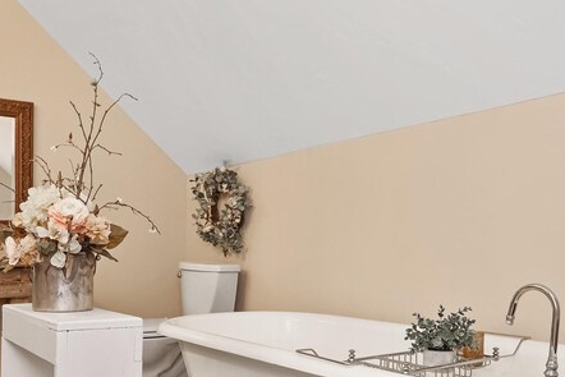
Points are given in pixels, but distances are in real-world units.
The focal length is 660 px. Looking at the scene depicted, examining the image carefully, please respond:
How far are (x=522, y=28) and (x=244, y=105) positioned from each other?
1632mm

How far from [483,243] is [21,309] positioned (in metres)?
1.63

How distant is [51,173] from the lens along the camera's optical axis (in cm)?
393

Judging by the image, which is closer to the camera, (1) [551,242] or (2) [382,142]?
(1) [551,242]

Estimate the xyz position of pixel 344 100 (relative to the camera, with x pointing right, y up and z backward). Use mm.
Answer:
(276, 392, -2954)

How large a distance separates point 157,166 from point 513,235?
262 cm

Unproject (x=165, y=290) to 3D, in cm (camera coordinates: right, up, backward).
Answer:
(-78, -68, -437)

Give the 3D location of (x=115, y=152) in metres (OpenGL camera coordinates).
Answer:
(-1.07, 0.23, -4.22)

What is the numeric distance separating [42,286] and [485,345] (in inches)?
56.1

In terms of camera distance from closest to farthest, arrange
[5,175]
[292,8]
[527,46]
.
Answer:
[527,46] < [292,8] < [5,175]

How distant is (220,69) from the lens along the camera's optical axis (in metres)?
3.34

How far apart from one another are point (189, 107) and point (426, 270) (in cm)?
177

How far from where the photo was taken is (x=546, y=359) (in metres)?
2.03

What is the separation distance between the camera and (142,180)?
4.32 meters

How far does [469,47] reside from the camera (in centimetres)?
233

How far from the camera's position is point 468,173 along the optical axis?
2.55 meters

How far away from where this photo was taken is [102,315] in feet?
6.05

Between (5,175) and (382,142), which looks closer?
(382,142)

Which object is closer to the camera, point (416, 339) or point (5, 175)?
point (416, 339)

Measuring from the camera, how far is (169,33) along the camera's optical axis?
3372 mm

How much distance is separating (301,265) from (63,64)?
6.41 feet

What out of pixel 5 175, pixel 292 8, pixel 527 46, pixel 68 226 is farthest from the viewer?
pixel 5 175

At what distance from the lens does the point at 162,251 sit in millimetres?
4380
